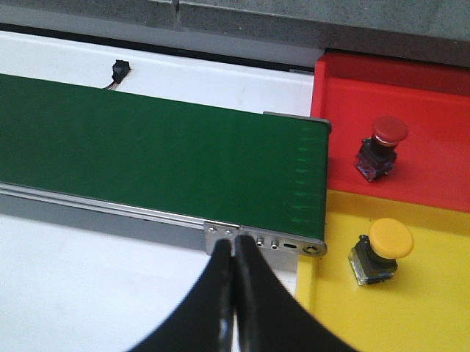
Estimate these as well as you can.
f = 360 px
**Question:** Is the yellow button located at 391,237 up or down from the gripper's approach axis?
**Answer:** Down

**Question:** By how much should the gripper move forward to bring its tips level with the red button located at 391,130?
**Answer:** 11.2 in

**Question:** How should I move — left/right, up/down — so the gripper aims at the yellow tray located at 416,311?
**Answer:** Right: 6.8 in, down: 7.2 in

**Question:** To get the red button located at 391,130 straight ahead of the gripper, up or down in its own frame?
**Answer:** Down

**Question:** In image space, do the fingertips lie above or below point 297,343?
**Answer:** Above

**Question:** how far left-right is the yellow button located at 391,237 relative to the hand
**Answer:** Right: 5.3 in

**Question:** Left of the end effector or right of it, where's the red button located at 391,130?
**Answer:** Right

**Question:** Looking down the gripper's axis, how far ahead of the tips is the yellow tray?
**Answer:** 7.3 in

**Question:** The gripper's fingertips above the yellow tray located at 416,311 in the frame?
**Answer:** Yes

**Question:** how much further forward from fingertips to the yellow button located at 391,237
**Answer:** 7.1 in

